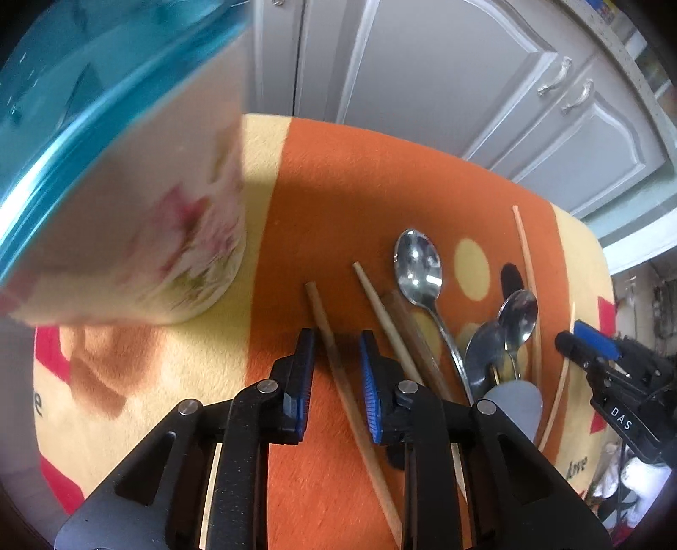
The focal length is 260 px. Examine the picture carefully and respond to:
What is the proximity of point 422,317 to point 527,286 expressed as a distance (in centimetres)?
10.2

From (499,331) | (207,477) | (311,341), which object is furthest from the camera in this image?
(499,331)

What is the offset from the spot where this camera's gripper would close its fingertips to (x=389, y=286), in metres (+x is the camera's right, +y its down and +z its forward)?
(0.030, -0.030, 0.011)

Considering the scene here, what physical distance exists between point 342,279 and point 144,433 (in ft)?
0.477

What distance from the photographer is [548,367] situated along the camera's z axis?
0.146 m

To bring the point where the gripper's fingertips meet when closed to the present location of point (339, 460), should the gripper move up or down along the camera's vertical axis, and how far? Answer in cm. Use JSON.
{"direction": "down", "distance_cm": 6.1}

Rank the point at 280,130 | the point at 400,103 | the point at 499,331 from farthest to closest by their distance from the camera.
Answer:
the point at 400,103 > the point at 280,130 > the point at 499,331

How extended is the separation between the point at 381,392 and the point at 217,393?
0.084m

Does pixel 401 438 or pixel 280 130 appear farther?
pixel 280 130

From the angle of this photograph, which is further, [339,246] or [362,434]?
[339,246]

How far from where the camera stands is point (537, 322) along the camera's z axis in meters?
0.153

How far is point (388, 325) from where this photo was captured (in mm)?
134

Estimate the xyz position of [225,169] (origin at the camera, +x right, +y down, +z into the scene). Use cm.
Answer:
(-2.7, -2.7, 5.7)

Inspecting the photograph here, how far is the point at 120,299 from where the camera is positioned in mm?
47

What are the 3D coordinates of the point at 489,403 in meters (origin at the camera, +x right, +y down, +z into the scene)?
(0.050, 0.041, 0.066)

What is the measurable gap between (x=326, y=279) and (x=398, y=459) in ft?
0.357

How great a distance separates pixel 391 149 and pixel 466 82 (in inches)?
12.74

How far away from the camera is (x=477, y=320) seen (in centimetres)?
14.5

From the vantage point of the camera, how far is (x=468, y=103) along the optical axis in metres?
0.346

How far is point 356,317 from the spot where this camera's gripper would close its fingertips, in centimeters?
1.8

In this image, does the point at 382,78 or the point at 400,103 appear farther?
the point at 400,103

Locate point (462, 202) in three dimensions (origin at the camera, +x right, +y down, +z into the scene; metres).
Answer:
(0.093, -0.054, 0.168)

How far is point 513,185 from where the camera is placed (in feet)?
0.619

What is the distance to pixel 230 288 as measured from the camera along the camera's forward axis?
0.420ft

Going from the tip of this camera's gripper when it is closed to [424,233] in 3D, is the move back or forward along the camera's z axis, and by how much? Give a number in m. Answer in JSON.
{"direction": "forward", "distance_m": 0.024}

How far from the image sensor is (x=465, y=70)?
0.282 meters

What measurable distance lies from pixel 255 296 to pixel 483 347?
129 millimetres
